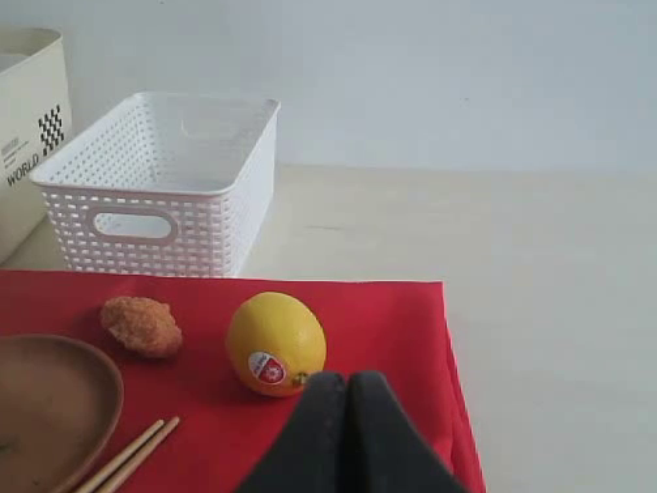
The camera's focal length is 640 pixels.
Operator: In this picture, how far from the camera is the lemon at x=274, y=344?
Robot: ~0.364 m
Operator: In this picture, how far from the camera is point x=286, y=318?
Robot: ~0.373 m
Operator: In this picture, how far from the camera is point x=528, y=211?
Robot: ~0.610 m
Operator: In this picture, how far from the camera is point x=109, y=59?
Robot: ~0.664 m
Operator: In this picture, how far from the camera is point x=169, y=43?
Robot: ~0.649 m
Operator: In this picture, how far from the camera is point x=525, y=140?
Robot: ~0.670 m
